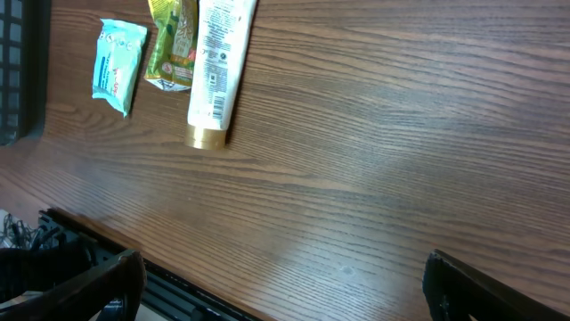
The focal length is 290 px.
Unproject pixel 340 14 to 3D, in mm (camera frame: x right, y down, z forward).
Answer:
(62, -153, 305)

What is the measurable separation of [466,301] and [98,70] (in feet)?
1.642

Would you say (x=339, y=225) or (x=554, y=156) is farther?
(x=339, y=225)

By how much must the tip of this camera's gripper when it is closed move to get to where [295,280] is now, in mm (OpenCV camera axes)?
(16, 113, 256)

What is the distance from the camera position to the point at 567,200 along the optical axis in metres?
0.241

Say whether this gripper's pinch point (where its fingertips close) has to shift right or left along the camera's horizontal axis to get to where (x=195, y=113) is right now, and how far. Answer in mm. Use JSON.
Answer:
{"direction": "left", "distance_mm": 99}

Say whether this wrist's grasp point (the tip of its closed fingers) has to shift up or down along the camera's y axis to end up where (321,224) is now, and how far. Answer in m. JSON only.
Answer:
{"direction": "down", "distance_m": 0.040}

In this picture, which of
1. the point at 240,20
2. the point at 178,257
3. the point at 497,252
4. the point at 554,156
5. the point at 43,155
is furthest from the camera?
the point at 43,155

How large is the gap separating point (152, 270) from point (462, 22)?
49.8 centimetres

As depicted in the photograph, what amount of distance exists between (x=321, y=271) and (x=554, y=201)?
8.97 inches

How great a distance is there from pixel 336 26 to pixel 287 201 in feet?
0.669

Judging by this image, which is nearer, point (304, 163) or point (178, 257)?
point (304, 163)

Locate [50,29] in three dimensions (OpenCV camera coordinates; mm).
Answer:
(-415, -231, 512)

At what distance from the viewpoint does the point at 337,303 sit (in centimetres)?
33.0

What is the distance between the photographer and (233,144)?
37.2 centimetres

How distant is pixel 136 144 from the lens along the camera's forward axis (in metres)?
0.445

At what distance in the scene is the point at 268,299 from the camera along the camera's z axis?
369 millimetres

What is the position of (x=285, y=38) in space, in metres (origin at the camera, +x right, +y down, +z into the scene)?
(0.004, -0.138, 0.332)

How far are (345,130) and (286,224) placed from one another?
5.19 inches

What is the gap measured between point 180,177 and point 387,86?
0.298m

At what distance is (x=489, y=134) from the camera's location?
0.259m

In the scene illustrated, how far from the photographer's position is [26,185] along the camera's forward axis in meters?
0.587

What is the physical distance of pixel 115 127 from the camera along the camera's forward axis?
0.462 m

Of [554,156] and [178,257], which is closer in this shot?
[554,156]

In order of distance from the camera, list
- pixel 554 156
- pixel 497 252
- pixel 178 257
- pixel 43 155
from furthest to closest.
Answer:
pixel 43 155 > pixel 178 257 > pixel 497 252 > pixel 554 156

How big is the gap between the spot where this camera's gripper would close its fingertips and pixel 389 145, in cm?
23.4

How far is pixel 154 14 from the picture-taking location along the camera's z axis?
351 mm
